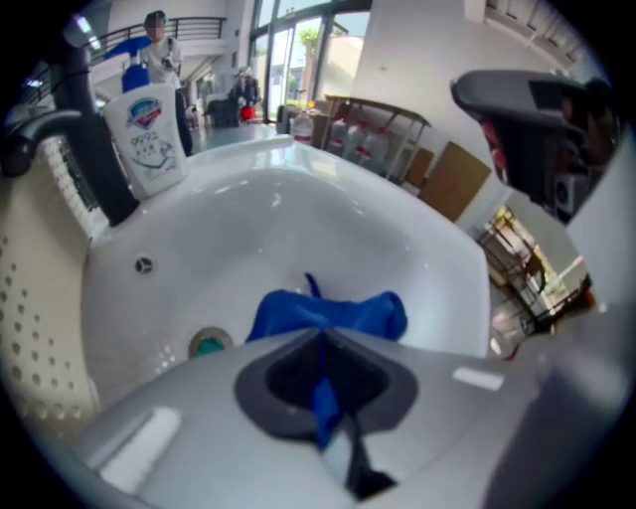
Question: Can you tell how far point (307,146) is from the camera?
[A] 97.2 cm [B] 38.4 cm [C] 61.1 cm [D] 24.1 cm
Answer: [D]

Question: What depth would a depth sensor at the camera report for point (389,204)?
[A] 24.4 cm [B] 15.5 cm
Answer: [B]

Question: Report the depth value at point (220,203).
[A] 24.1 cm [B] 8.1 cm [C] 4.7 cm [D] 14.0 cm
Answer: [D]

